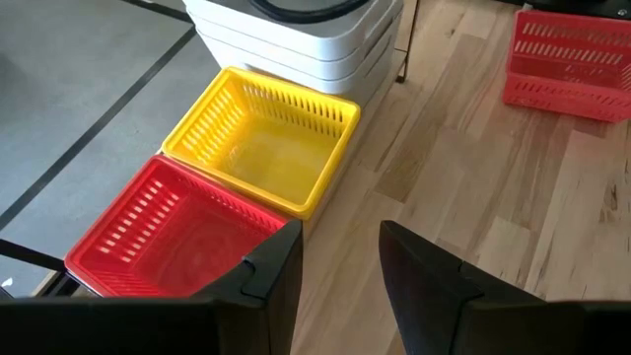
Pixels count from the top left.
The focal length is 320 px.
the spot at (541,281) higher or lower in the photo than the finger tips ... lower
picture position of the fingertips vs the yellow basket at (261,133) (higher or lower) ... lower
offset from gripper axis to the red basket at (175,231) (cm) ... 16.9 left / 11.8 down
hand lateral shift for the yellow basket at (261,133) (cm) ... 8.1 left
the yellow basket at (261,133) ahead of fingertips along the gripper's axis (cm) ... 29.5
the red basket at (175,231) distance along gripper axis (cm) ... 21.6
